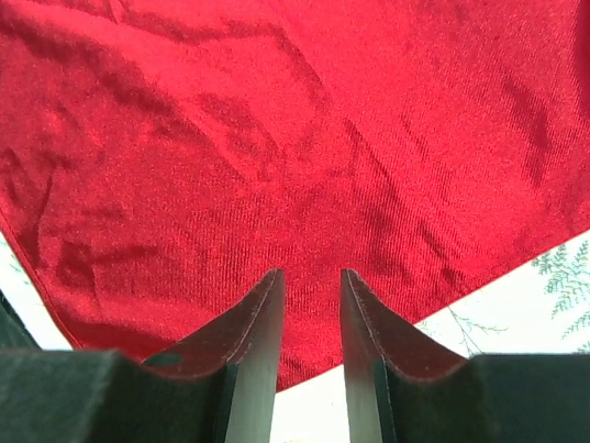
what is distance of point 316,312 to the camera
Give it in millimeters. 262 mm.
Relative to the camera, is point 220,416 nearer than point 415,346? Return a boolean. True
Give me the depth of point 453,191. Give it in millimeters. 240 mm.
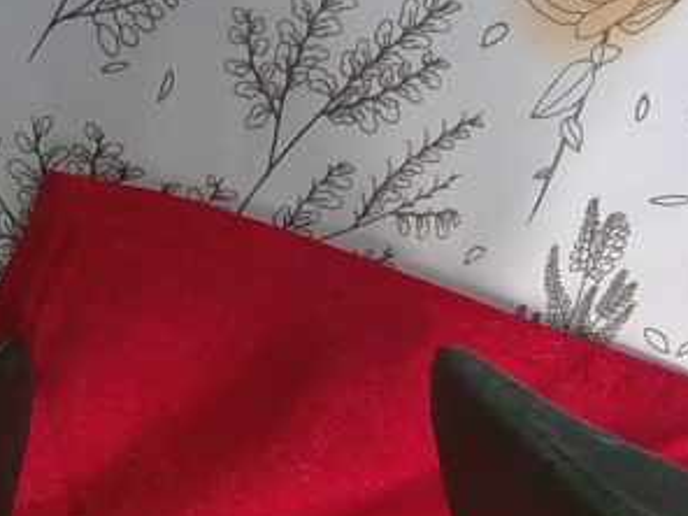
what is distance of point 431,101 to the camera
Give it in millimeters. 145 mm.
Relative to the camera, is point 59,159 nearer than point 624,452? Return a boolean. False
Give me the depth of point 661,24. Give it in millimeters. 149 mm.
